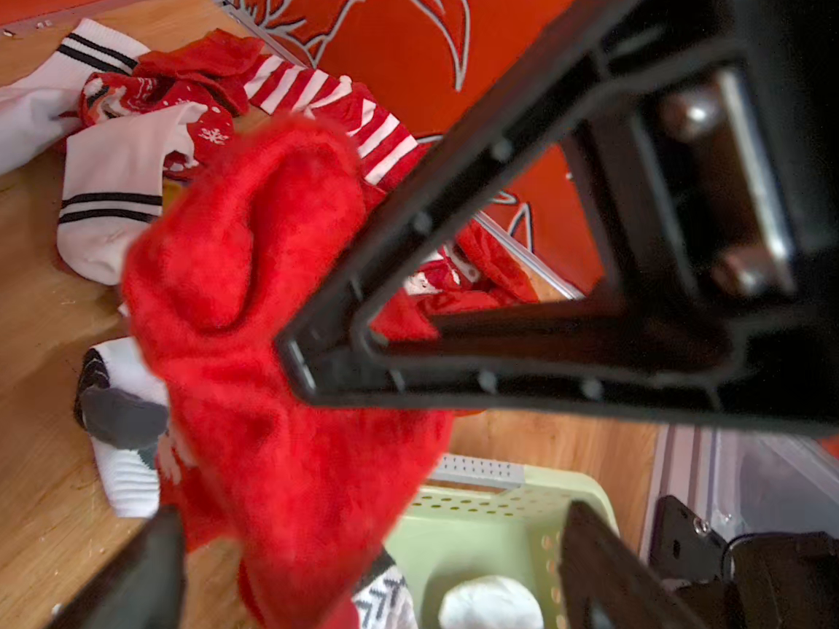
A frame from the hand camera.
Question: How much left-right adjustment before the fingers are lined up with the green basket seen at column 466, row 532?
Answer: Right: 6.9 cm.

